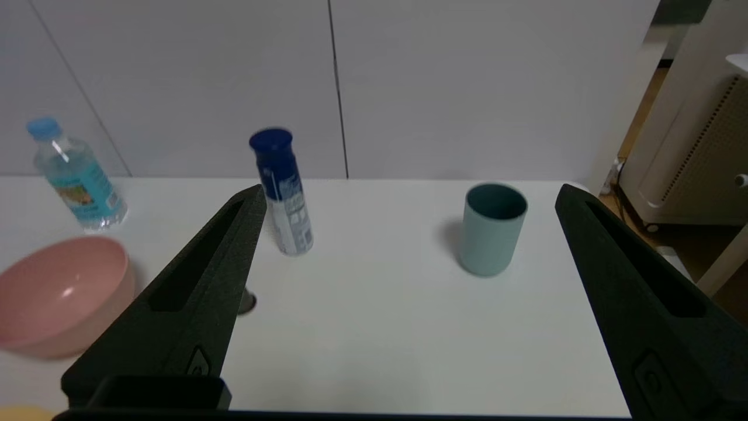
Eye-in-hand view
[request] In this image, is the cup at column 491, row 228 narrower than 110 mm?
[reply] Yes.
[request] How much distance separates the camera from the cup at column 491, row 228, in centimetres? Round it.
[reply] Roughly 42 cm from the viewpoint.
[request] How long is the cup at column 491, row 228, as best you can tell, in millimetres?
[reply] Roughly 118 mm.
